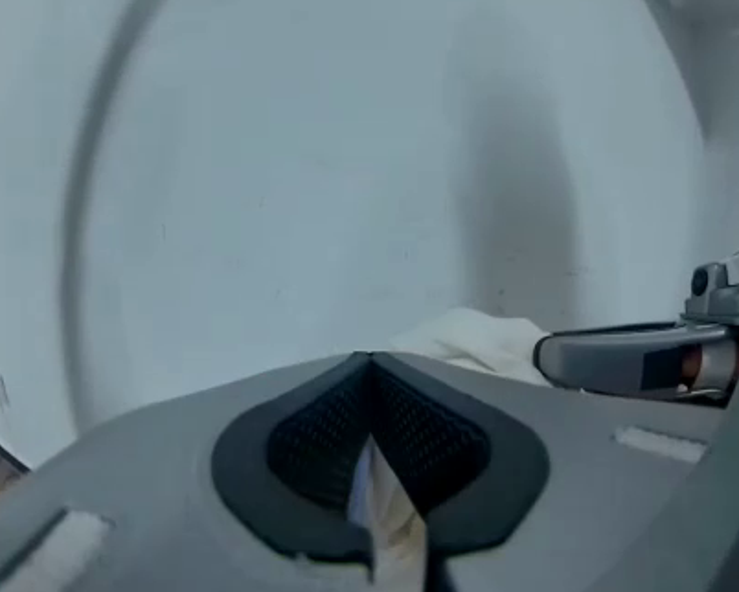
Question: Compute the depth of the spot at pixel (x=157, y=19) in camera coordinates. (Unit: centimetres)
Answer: 24.2 centimetres

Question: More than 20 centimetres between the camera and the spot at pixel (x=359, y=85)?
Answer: yes

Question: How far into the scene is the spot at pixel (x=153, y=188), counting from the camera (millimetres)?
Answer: 344 millimetres

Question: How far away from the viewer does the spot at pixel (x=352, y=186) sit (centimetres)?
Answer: 39.0 centimetres

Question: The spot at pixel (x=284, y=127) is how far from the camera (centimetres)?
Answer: 34.7 centimetres

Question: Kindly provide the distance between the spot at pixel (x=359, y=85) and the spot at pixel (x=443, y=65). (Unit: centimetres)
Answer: 15.7 centimetres

